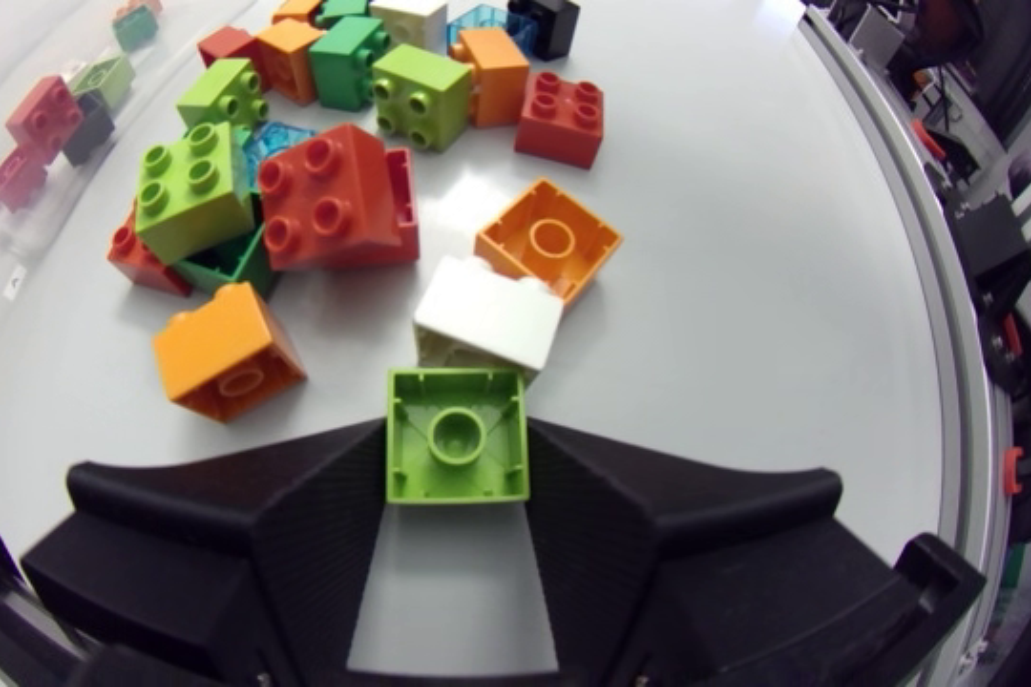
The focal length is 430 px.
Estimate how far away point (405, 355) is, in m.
0.125
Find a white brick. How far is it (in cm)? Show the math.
Position in the image: (487, 315)
Opposite edges: (418, 306), (556, 326)
Apparent size = √((556 − 418)² + (326 − 306)²) = 139 px
True size ≈ 3.2 cm
Depth = focal length × true size ÷ apparent size = 430 × 3.2 ÷ 139 = 9.9 cm
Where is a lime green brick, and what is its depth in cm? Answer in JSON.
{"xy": [459, 436], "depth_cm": 10.6}
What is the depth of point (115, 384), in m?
0.116
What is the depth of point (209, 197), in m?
0.097
